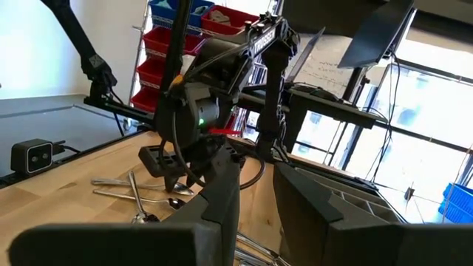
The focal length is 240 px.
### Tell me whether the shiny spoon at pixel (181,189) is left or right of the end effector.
left

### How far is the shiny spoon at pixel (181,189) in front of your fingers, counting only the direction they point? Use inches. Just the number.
12.0

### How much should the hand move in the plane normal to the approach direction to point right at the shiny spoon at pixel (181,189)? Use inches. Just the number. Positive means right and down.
(-4.7, 8.3)

